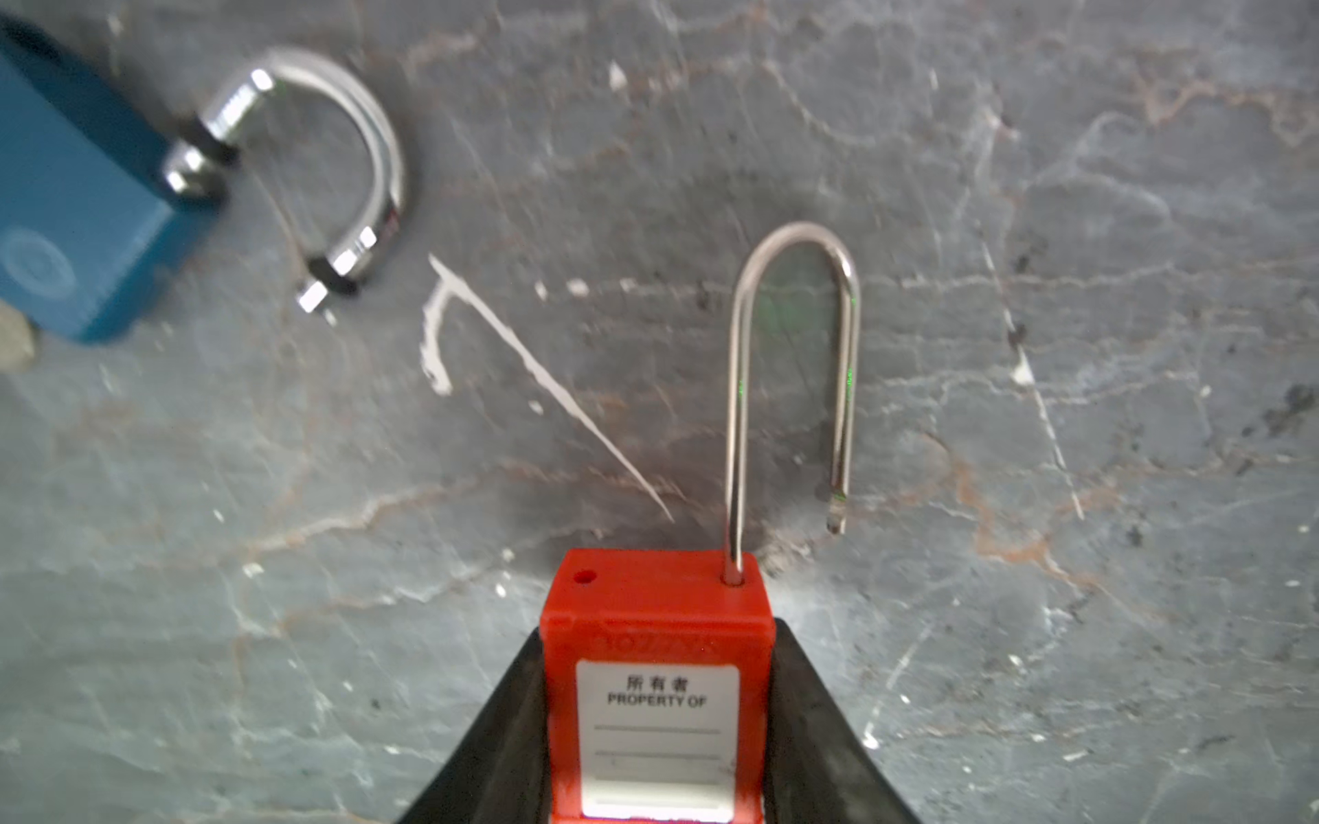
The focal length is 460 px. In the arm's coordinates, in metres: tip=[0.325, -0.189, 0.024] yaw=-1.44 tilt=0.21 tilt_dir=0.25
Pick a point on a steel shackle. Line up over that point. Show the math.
Steel shackle: at (203, 150)
Where the gripper would land: (654, 657)
Gap right in the picture ≈ -0.075 m
Gap up in the picture ≈ 0.090 m
Picture right, in the arm's axes = (cos(yaw), sin(yaw)) = (cos(-1.44), sin(-1.44)) = (0.130, -0.991)
Picture up, in the arm's axes = (-sin(yaw), cos(yaw)) = (0.991, 0.130)
Move = gap right * picture right + gap up * picture up = -0.075 * (0.130, -0.991) + 0.090 * (0.991, 0.130) = (0.079, 0.086) m
Goal = tip + move = (0.325, -0.189) + (0.079, 0.086) = (0.404, -0.103) m
Distance to move = sqrt(0.079^2 + 0.086^2) = 0.117 m
Lined up before the move (within 0.02 m)? 0.117 >= 0.02, so no
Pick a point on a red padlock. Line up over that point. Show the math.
Red padlock: at (657, 625)
Where the gripper would land: (654, 657)
Gap right in the picture ≈ 0.001 m
Gap up in the picture ≈ 0.020 m
Picture right, in the arm's axes = (cos(yaw), sin(yaw)) = (cos(-1.44), sin(-1.44)) = (0.130, -0.991)
Picture up, in the arm's axes = (-sin(yaw), cos(yaw)) = (0.991, 0.130)
Move = gap right * picture right + gap up * picture up = 0.001 * (0.130, -0.991) + 0.020 * (0.991, 0.130) = (0.020, 0.002) m
Goal = tip + move = (0.325, -0.189) + (0.020, 0.002) = (0.345, -0.187) m
Distance to move = sqrt(0.020^2 + 0.002^2) = 0.02010 m
Lined up before the move (within 0.02 m)? 0.02010 >= 0.02, so no
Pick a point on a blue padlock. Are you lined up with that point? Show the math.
Blue padlock: at (112, 196)
Where the gripper would land: (654, 657)
Gap right in the picture ≈ -0.089 m
Gap up in the picture ≈ 0.082 m
Picture right, in the arm's axes = (cos(yaw), sin(yaw)) = (cos(-1.44), sin(-1.44)) = (0.130, -0.991)
Picture up, in the arm's axes = (-sin(yaw), cos(yaw)) = (0.991, 0.130)
Move = gap right * picture right + gap up * picture up = -0.089 * (0.130, -0.991) + 0.082 * (0.991, 0.130) = (0.070, 0.099) m
Goal = tip + move = (0.325, -0.189) + (0.070, 0.099) = (0.395, -0.090) m
Distance to move = sqrt(0.070^2 + 0.099^2) = 0.121 m
Lined up (within 0.02 m)? 0.121 >= 0.02, so no
